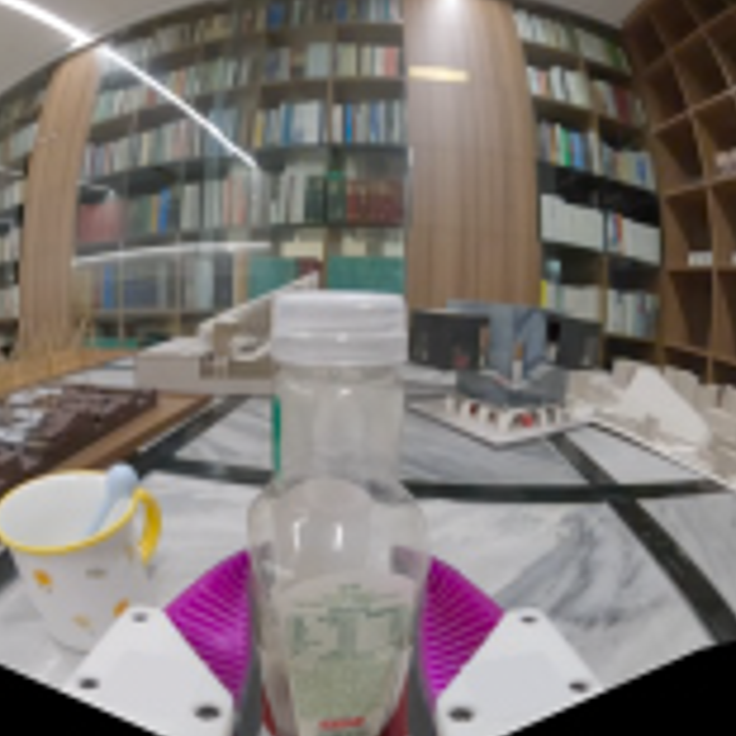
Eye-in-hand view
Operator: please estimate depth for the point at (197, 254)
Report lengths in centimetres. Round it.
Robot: 228 cm
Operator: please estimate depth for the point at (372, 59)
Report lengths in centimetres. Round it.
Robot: 200 cm
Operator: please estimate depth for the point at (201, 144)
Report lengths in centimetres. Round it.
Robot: 214 cm
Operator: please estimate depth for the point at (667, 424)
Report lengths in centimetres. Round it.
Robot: 64 cm
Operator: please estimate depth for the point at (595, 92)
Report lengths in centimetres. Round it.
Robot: 195 cm
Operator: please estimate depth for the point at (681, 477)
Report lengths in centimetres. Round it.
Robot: 47 cm
